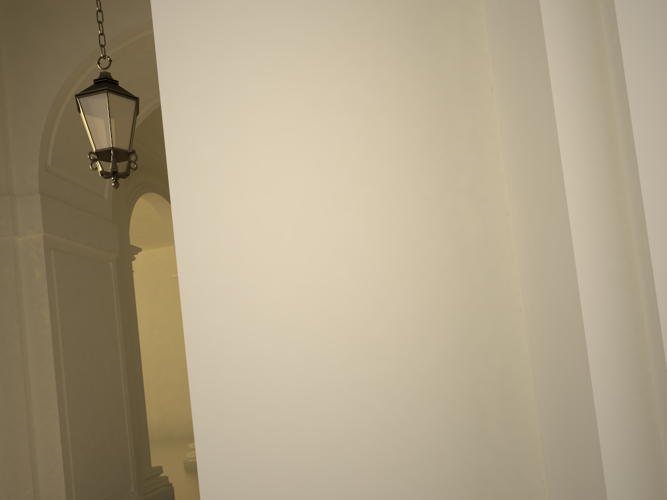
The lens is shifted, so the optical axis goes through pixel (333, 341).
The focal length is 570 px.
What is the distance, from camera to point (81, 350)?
21.5 feet

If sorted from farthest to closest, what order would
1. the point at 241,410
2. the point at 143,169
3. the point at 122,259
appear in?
1. the point at 143,169
2. the point at 122,259
3. the point at 241,410

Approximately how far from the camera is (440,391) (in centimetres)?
89

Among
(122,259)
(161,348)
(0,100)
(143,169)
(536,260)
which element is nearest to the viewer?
(536,260)

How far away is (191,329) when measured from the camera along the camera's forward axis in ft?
3.17

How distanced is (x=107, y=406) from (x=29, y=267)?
1842 millimetres

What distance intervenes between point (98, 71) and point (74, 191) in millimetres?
1364

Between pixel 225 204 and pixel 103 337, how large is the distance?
6.60 metres

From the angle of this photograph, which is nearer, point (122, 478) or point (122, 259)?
point (122, 478)

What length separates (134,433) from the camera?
27.3 ft

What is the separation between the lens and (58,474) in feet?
19.7

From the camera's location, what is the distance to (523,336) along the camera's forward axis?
34.1 inches

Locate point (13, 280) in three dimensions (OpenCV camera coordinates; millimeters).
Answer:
(-3404, -646, 6064)

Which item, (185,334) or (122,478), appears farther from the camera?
(122,478)

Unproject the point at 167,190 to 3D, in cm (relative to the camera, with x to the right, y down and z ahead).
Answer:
(-340, -309, 1169)

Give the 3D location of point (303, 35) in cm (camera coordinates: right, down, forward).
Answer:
(-5, -51, 94)

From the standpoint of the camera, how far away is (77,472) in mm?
6214

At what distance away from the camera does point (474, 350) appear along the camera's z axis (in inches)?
34.6

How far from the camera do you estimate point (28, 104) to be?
6207 millimetres

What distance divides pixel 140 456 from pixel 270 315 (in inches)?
321

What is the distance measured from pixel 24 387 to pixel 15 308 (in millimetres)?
849

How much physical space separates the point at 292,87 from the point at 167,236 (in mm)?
18611

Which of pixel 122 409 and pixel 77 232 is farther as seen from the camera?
pixel 122 409
